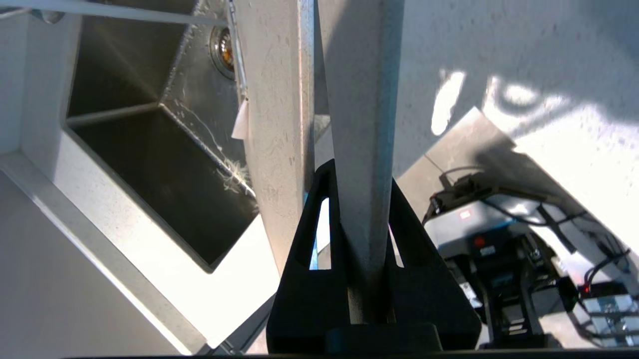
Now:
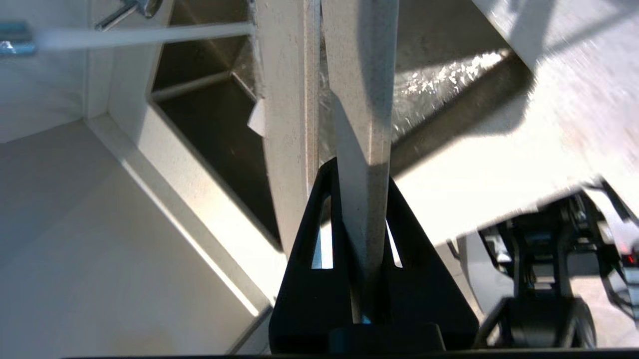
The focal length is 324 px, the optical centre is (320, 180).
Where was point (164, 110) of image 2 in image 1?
[81, 137]
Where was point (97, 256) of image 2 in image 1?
out of view
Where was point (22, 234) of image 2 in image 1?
out of view
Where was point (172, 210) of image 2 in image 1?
[91, 246]
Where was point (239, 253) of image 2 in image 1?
[169, 287]
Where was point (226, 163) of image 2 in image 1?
[150, 186]
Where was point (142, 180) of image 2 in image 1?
[55, 217]
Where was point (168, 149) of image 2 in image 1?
[86, 177]
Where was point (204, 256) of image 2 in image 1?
[127, 295]
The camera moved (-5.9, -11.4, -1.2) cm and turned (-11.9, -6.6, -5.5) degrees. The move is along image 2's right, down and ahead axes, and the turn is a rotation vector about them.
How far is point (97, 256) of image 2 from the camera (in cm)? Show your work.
Match in image 1: out of view, so can't triangulate
Depth ≈ 60.4 cm
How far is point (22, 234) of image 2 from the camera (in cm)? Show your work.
Match in image 1: out of view, so can't triangulate
Depth ≈ 55.5 cm
